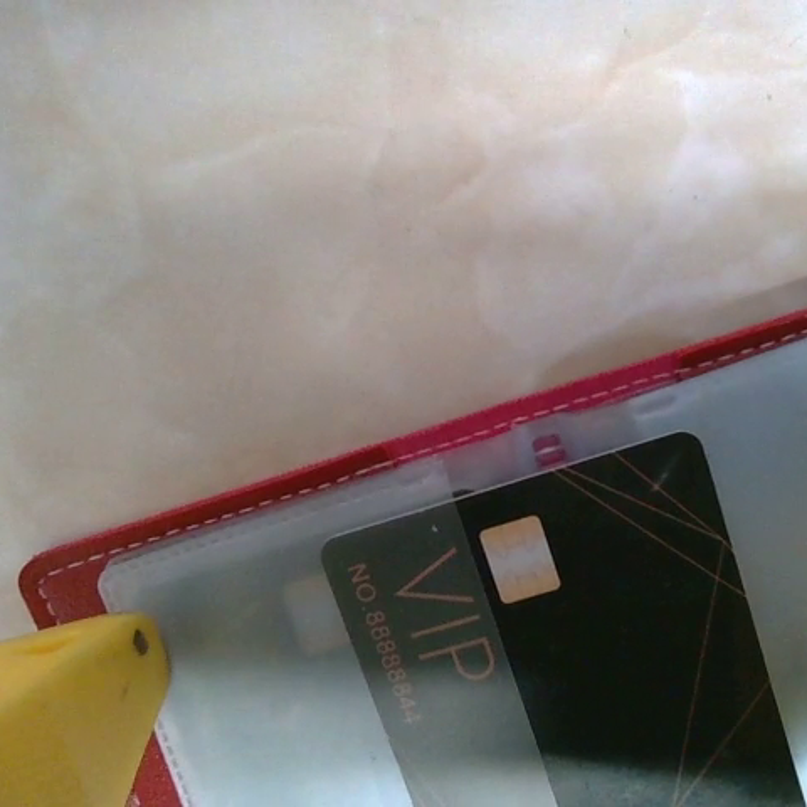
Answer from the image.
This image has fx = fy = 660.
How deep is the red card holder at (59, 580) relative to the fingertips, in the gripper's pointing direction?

about 0.8 cm

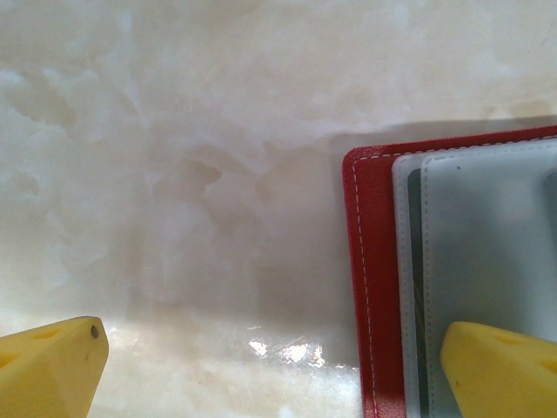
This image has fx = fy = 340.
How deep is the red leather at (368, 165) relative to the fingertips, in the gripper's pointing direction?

about 2.3 cm

